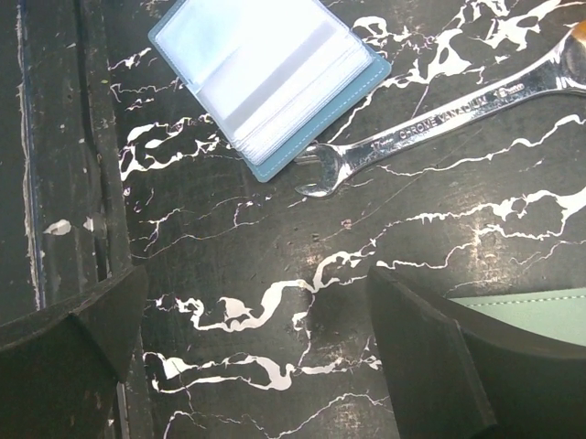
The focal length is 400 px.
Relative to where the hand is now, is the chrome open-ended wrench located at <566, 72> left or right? Right
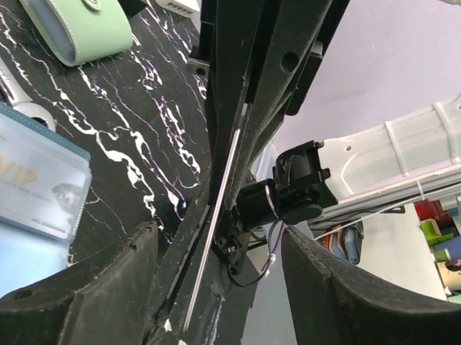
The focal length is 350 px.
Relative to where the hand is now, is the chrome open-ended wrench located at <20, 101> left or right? Left
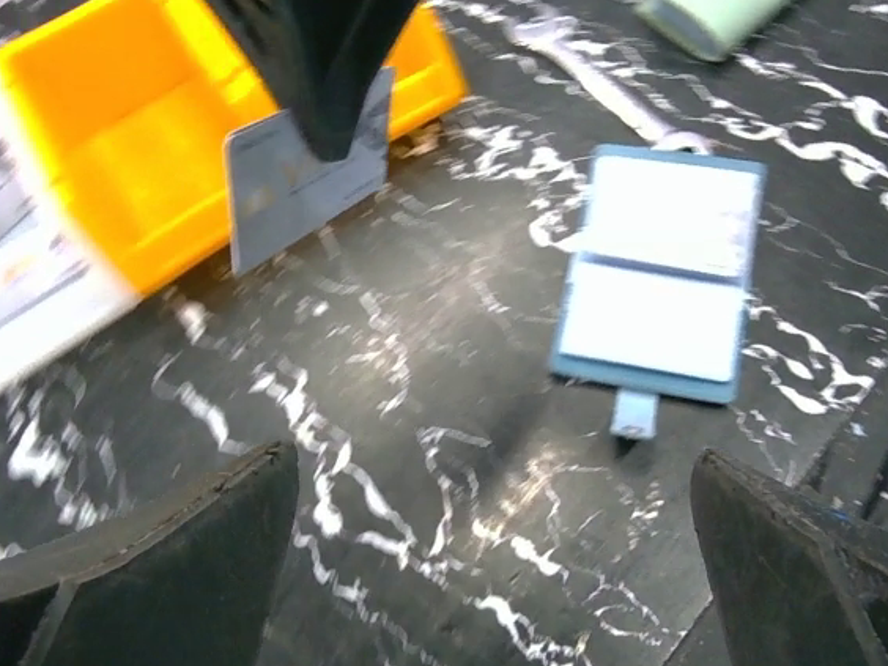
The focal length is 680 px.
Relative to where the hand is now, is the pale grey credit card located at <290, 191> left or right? Left
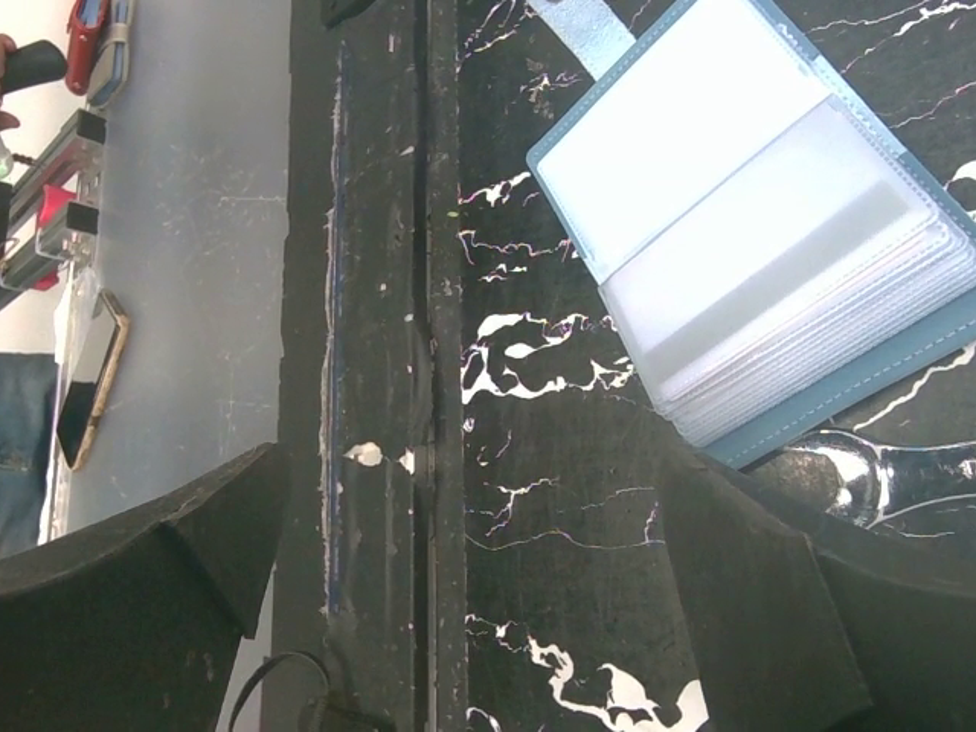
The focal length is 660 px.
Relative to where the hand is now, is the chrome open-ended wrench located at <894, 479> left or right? Right
